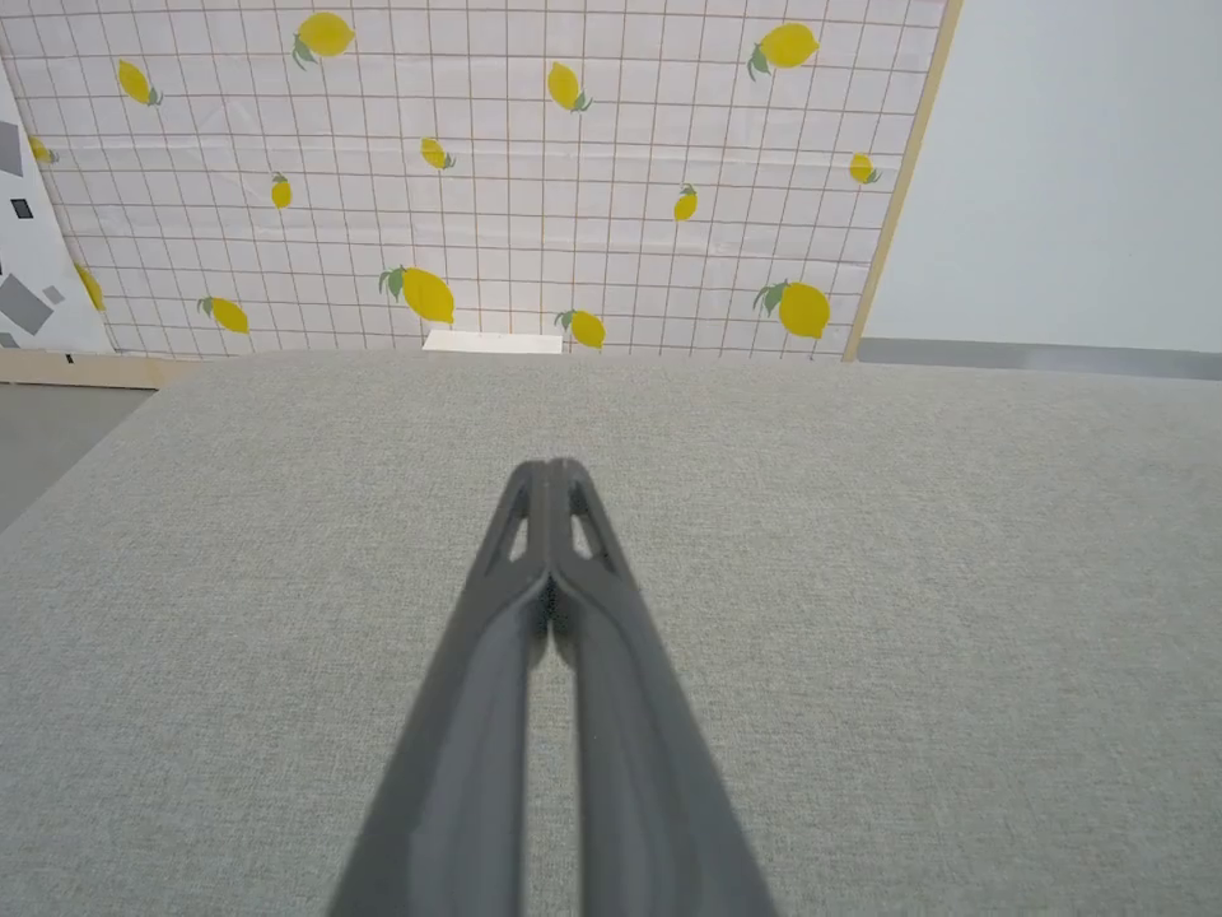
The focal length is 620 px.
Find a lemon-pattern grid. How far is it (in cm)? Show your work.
Pixel: (359, 173)
Opposite edges: (47, 180), (901, 180)
Size in pixels = 901 - 47 = 854 px
Physical size ≈ 126.9 cm
Distance from the camera = focal length · physical size / size in pixels = 620 · 126.9 / 854 = 92.1 cm
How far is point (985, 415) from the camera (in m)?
0.411
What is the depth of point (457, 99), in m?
0.837
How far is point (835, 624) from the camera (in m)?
0.265
